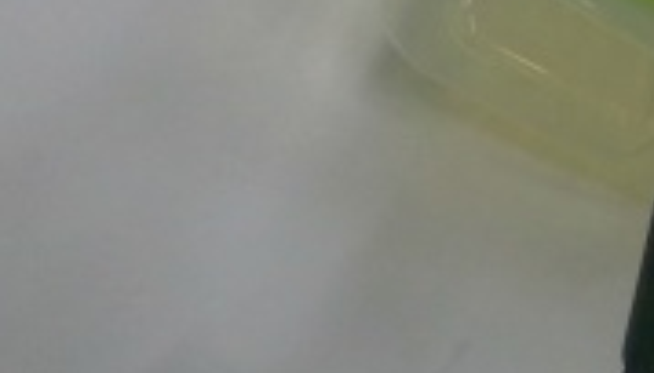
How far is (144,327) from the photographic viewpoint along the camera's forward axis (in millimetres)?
145

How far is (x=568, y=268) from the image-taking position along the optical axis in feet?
0.561

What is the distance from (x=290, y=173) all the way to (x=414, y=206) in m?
0.027

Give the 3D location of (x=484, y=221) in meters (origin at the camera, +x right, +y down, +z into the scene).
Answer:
(0.033, 0.008, 0.174)

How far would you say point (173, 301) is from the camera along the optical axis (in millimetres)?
149

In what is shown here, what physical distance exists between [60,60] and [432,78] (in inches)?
3.44

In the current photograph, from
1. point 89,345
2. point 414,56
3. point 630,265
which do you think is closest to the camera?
point 89,345

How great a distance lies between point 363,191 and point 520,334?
4.3 cm

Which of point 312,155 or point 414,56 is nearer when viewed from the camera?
point 312,155

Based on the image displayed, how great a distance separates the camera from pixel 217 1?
0.197 metres

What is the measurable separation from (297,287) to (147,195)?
3.6cm

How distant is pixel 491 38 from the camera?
207mm

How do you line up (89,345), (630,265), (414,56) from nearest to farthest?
(89,345)
(630,265)
(414,56)

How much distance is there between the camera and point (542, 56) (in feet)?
0.677

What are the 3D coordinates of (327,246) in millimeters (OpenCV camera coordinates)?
(0, 12, 162)

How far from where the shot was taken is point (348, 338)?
0.152 metres

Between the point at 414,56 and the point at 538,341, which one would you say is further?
the point at 414,56

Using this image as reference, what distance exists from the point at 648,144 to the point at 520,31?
4.2cm

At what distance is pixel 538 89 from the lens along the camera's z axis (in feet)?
0.655

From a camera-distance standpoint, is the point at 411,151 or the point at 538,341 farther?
the point at 411,151

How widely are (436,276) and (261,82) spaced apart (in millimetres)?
60

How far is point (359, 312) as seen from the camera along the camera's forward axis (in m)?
0.155

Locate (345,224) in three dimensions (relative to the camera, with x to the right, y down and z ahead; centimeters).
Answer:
(0.3, 0.8, 16.6)
